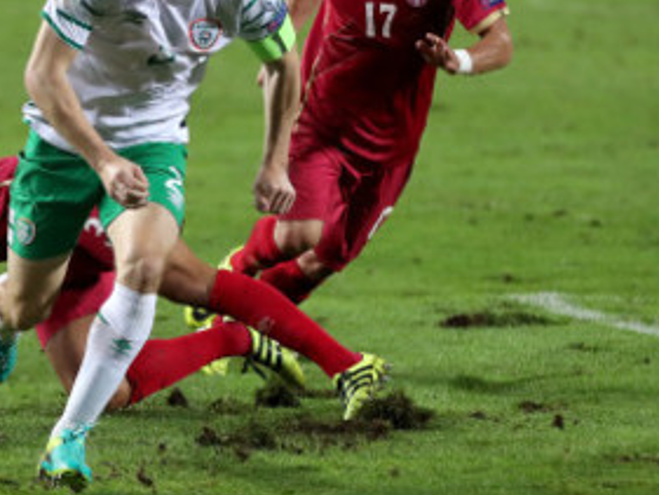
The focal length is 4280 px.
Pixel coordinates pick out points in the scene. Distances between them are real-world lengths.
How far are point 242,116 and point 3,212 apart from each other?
17162 mm

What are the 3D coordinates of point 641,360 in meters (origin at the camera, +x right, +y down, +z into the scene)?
(1.19, 0.43, 16.28)

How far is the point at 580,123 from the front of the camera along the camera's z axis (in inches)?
1230

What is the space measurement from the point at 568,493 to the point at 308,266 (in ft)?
15.2

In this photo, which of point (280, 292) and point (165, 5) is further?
point (280, 292)

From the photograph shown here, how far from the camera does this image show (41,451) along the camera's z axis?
44.7ft

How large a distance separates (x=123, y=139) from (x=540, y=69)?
2374 centimetres

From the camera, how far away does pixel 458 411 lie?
1454 centimetres

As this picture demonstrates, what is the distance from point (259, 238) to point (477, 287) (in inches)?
133

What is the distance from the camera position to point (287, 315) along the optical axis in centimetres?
1434

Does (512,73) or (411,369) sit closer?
(411,369)

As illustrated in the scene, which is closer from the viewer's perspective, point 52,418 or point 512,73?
point 52,418

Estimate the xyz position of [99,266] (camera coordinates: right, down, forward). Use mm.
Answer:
(-806, 66, 15002)

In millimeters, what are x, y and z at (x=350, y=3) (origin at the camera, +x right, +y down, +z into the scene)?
(83, -960, 16840)

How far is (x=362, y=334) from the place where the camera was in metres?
17.7

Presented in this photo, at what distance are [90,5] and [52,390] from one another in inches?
134

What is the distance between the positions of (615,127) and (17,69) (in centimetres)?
766

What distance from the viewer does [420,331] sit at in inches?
700

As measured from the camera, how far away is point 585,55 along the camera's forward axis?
1499 inches

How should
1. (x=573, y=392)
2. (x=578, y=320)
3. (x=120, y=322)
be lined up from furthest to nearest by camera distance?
1. (x=578, y=320)
2. (x=573, y=392)
3. (x=120, y=322)

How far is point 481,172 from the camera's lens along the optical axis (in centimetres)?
2759

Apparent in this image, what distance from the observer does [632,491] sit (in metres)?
12.2

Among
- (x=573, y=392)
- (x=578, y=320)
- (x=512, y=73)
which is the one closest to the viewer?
(x=573, y=392)
